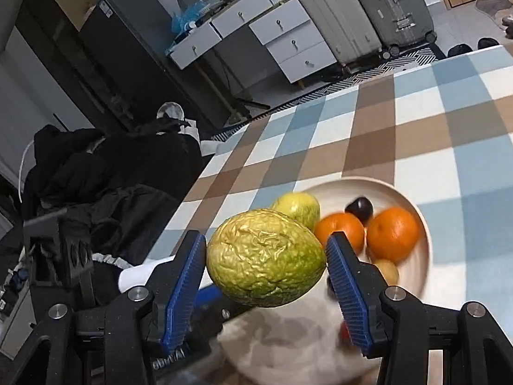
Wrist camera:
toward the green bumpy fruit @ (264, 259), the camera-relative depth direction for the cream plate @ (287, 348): closer
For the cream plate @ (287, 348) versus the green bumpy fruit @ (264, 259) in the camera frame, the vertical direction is down.
